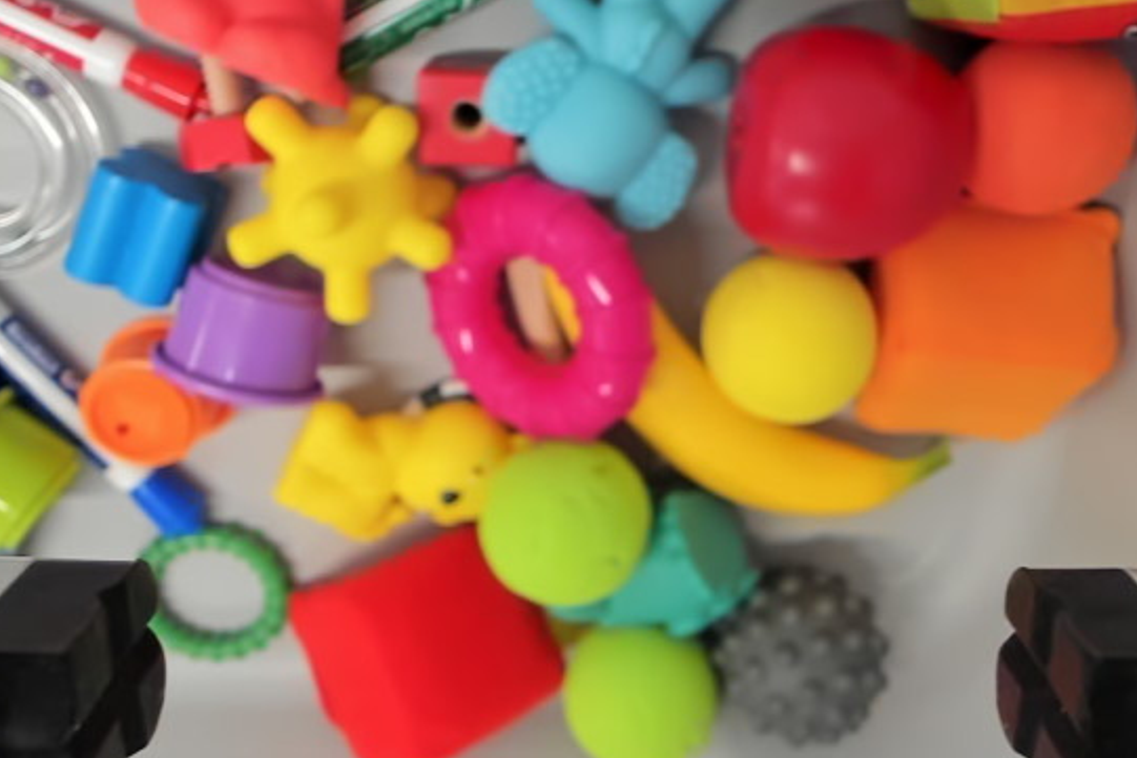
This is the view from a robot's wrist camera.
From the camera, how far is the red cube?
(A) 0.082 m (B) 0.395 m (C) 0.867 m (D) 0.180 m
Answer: B
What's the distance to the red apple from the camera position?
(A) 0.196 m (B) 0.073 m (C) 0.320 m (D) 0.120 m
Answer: C
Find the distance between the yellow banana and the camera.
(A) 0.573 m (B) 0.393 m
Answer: B
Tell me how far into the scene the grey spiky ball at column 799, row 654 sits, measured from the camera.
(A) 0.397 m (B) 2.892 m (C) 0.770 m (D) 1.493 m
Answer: A
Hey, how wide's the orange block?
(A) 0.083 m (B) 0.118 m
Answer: A
